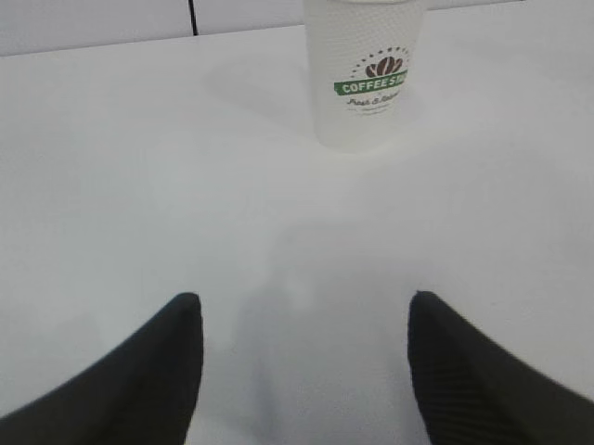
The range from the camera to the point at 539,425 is 6.4 cm.
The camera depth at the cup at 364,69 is 28.8 cm.
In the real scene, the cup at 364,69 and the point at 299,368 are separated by 18.3 cm, point to point.
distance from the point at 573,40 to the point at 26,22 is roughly 55.5 cm
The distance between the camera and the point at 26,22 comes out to 44.6 cm.
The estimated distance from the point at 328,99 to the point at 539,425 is 27.3 cm.
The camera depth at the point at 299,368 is 22.0 cm.
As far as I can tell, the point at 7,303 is 24.6 cm from the camera.
